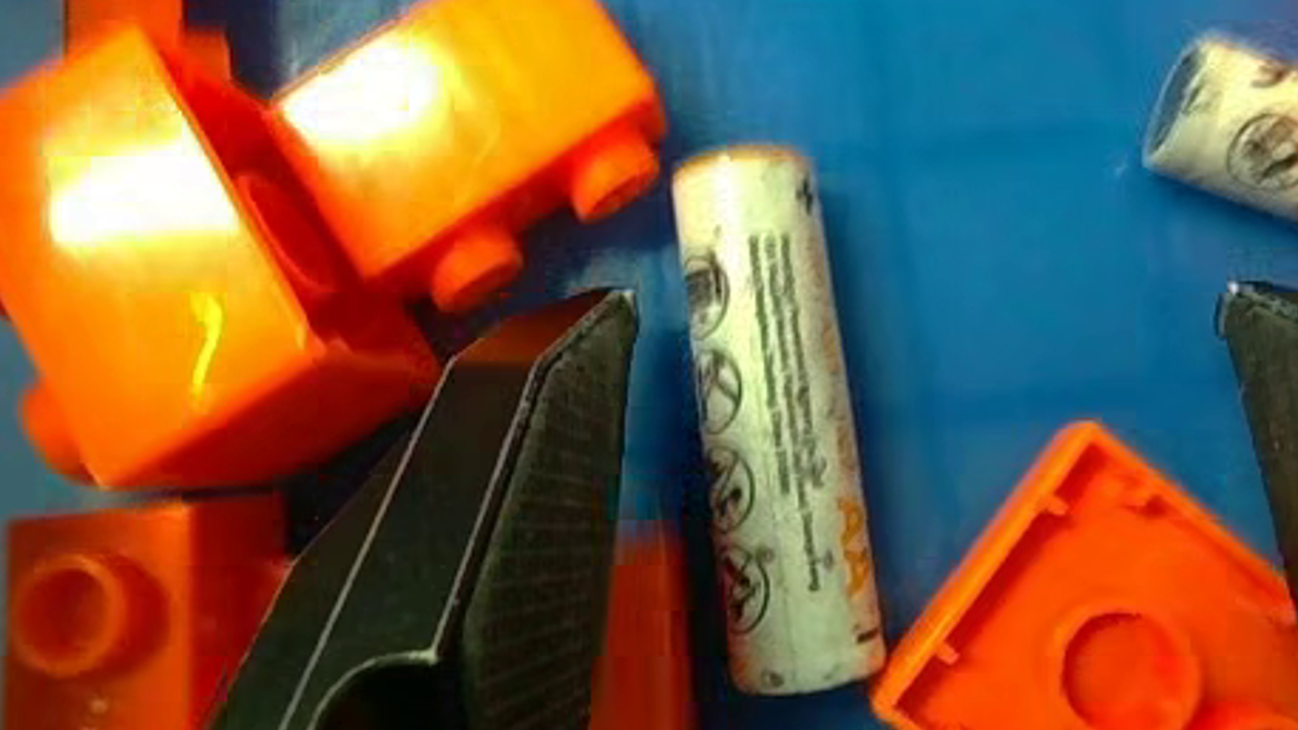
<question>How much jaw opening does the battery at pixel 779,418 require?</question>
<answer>1.4 cm.</answer>
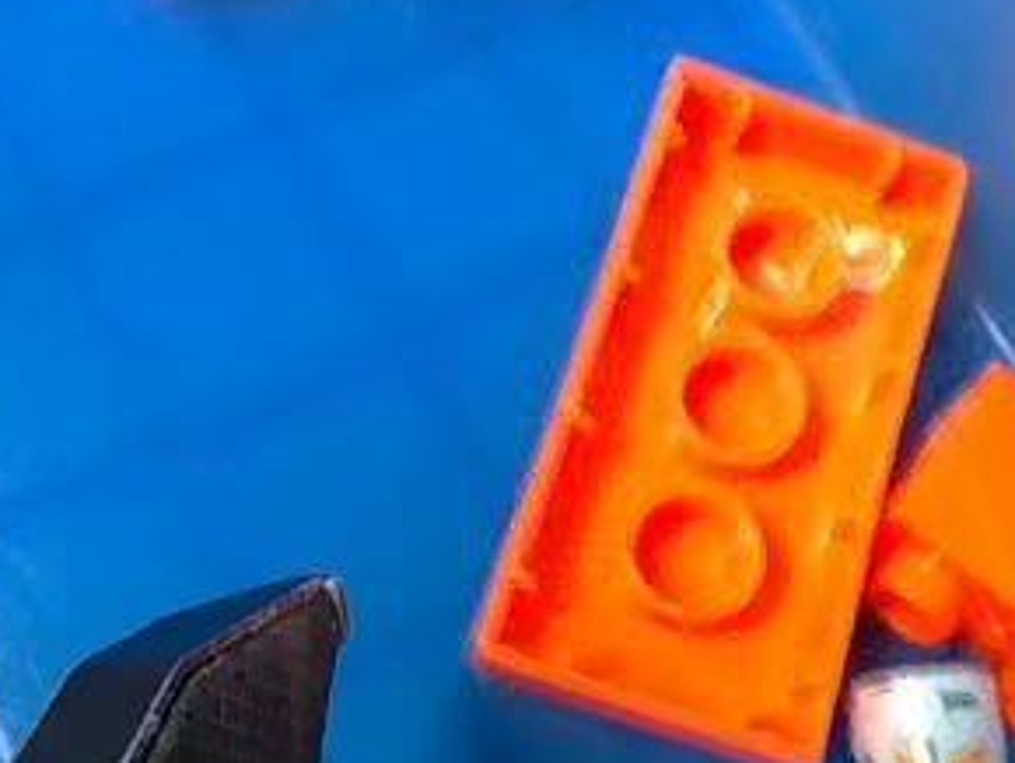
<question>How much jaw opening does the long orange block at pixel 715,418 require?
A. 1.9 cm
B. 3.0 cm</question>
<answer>B.</answer>
